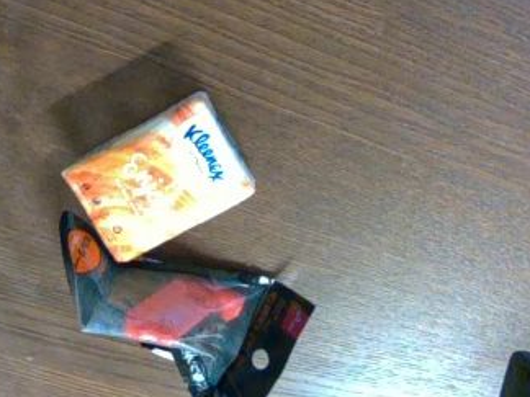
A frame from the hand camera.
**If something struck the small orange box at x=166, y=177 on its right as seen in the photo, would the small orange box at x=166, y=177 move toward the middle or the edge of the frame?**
The edge.

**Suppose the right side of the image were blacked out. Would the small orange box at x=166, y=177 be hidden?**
No.

